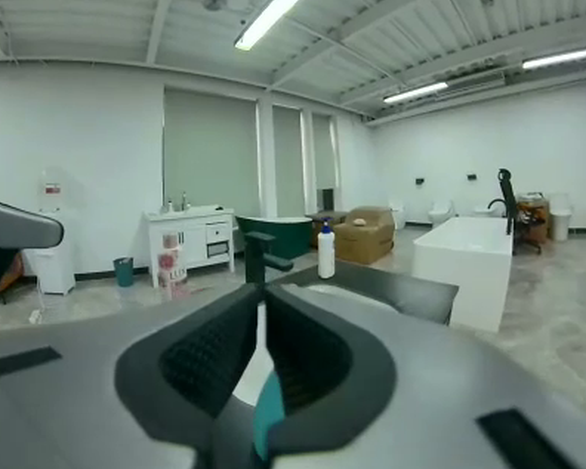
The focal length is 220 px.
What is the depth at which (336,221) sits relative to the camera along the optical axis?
340.8 cm

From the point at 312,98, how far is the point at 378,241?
269.5cm

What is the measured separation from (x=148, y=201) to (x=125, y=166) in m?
0.522

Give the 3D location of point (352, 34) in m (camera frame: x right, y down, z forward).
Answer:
(0.725, -2.064, 1.767)

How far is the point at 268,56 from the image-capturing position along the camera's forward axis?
2402mm

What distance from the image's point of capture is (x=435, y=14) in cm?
149.6

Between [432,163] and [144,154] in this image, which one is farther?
[432,163]

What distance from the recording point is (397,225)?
4533 millimetres

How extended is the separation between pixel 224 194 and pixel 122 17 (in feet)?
8.400

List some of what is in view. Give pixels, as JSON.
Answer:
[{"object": "bottle", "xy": [264, 416]}]

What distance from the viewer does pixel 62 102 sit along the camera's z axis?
58.03 inches

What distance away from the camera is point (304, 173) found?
4.030 meters

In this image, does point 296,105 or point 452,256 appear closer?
point 452,256

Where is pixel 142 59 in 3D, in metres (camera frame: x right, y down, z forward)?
(-1.782, -2.004, 1.754)

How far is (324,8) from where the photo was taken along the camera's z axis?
1519 mm

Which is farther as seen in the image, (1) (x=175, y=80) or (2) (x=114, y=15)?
(1) (x=175, y=80)

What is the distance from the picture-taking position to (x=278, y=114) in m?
3.520

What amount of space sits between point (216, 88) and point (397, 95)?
3.018m
